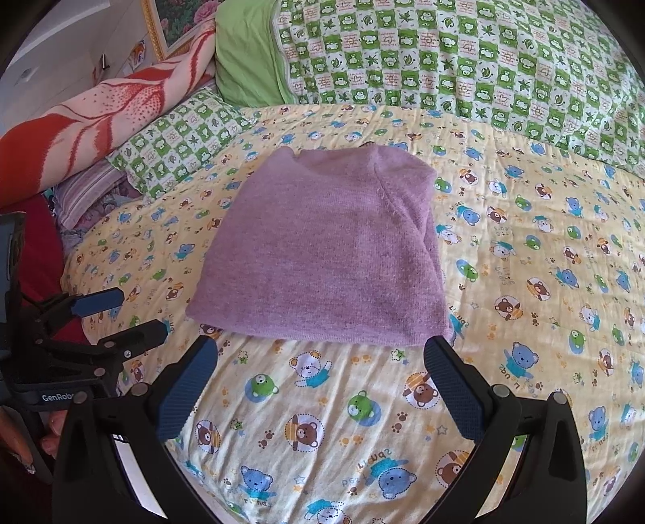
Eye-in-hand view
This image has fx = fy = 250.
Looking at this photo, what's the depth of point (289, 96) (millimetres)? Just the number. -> 506
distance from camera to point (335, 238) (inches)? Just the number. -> 8.0
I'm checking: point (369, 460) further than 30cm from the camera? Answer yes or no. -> no
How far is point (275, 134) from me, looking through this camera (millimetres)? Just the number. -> 459
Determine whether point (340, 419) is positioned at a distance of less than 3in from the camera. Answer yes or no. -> no
